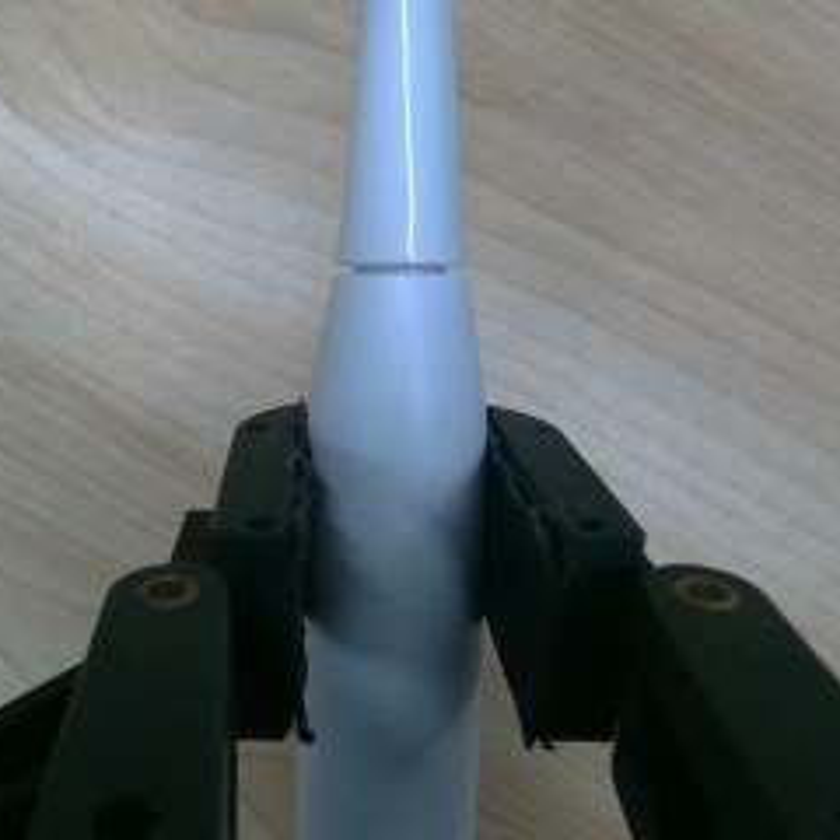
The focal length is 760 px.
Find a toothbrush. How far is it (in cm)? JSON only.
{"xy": [390, 761], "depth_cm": 9.3}
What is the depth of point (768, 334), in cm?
14.4
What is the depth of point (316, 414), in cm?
9.2
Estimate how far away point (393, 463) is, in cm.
8.7
